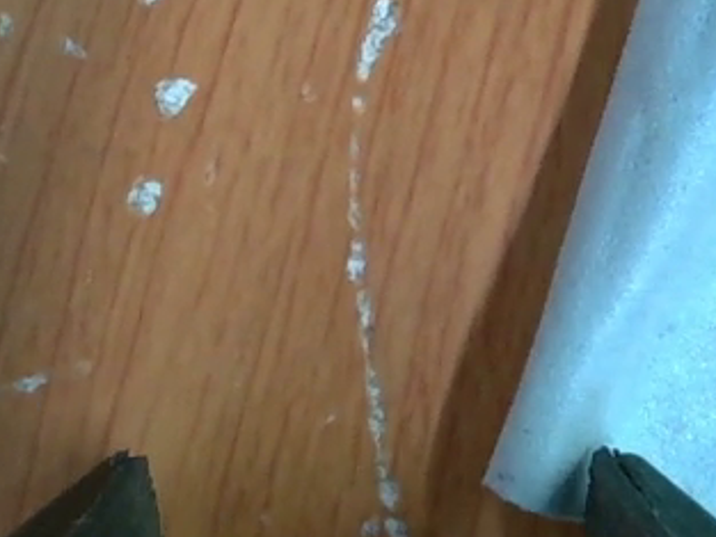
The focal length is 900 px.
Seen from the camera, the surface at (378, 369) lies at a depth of 102 millimetres.
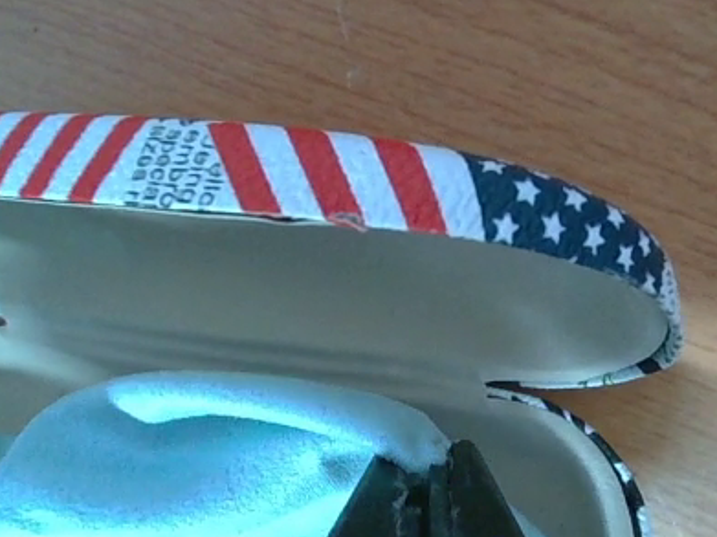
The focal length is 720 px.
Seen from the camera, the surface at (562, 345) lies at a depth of 106 millimetres.
